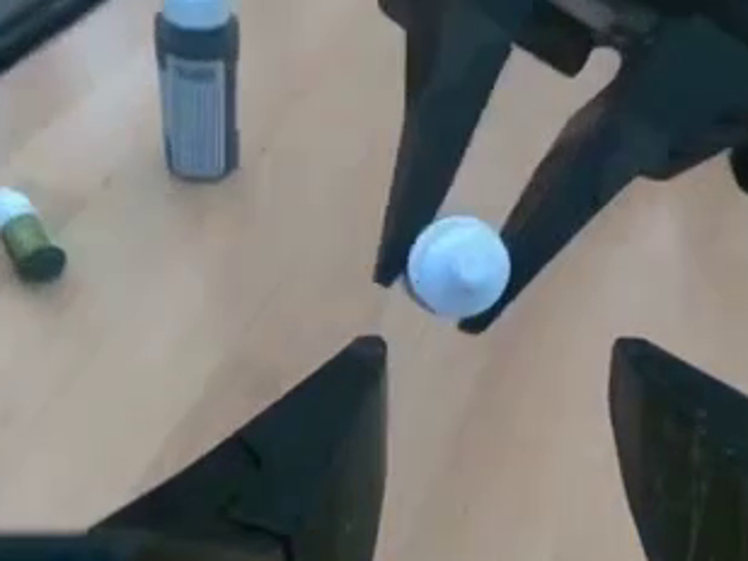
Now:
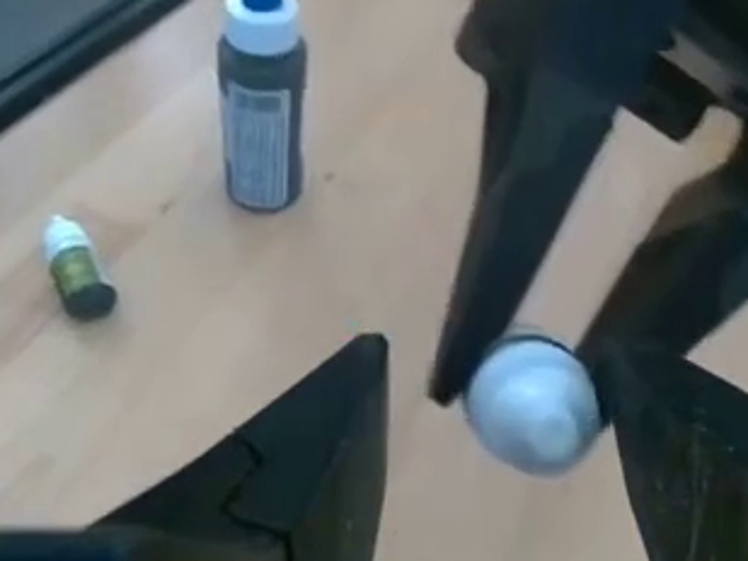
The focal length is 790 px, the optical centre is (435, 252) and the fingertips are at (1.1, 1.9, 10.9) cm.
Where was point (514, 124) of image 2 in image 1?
[431, 59]
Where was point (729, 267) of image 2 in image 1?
[606, 165]
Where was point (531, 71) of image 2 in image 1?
[442, 14]
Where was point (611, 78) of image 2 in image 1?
[507, 18]
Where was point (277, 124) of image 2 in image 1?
[213, 96]
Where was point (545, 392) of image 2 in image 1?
[466, 247]
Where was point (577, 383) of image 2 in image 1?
[494, 243]
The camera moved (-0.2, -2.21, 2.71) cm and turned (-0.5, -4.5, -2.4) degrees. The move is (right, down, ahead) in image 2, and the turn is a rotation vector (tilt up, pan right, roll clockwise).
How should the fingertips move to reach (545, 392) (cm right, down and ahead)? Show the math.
Match in image 1: (466, 247)
Lens distortion: small
Corrected for the turn = (466, 247) rotated by (0.5, 4.5, 2.4) degrees = (529, 243)
Shift in y = 243 - 392 = -149 px
Pixels from centre = 243 - 252 = -9 px
Depth = (focal length * move down - pixels from centre * move ahead) / shift = (790 * (-2.21) - (-9) * 2.71) / (-149) = (-1745.9 - (-24.39)) / (-149) = -1721.51 / (-149) = 11.6 cm
Right of the camera = (x - centre x) * depth / focal length = (545 - 435) * 11.6 / 790 = 1.6 cm
Down from the camera = (y - centre y) * depth / focal length = (392 - 252) * 11.6 / 790 = 2.1 cm
From the fingertips = (right, down, depth) - fingertips = (1.6, 2.1, 11.6) - (1.1, 1.9, 10.9) = (0.5, 0.2, 0.7) cm
If I closed now, would that point be between the fingertips? maybe
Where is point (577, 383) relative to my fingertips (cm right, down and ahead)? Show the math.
Match in image 1: (494, 243)
Lens distortion: small
Corrected for the turn = (494, 243) rotated by (0.5, 4.5, 2.4) degrees = (557, 240)
Shift in y = 240 - 383 = -143 px
Pixels from centre = 240 - 252 = -12 px
Depth = (focal length * move down - pixels from centre * move ahead) / shift = (790 * (-2.21) - (-12) * 2.71) / (-143) = (-1745.9 - (-32.52)) / (-143) = -1713.38 / (-143) = 12.0 cm
Right of the camera = (x - centre x) * depth / focal length = (577 - 435) * 12.0 / 790 = 2.2 cm
Down from the camera = (y - centre y) * depth / focal length = (383 - 252) * 12.0 / 790 = 2.0 cm
From the fingertips = (right, down, depth) - fingertips = (2.2, 2.0, 12.0) - (1.1, 1.9, 10.9) = (1.1, 0.1, 1.1) cm
If I closed now, would that point be between the fingertips? maybe
